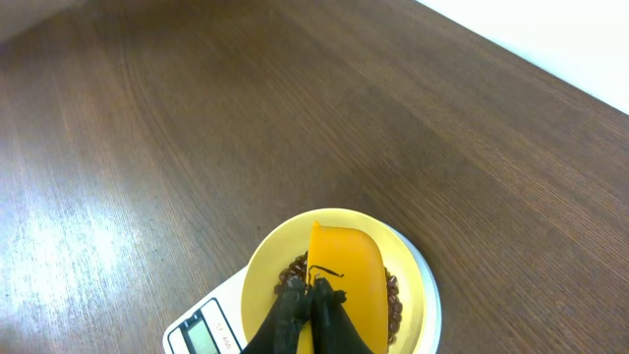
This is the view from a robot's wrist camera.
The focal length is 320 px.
(1) Can you see whether the spot at (543, 282) or the spot at (447, 128) is farther from the camera?
Solution: spot at (447, 128)
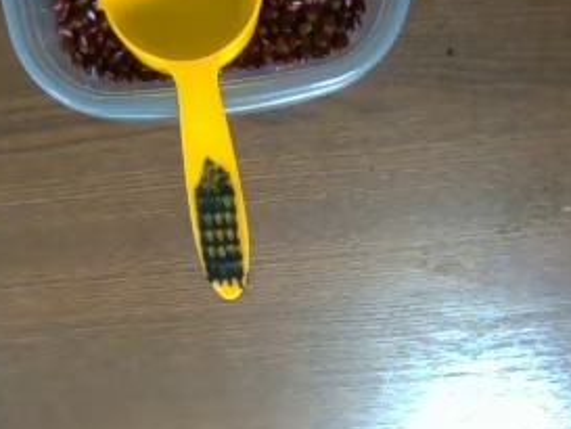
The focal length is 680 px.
(2) Can you see whether the spot at (306, 181) or the spot at (93, 32) is farther from the camera?
Solution: spot at (306, 181)
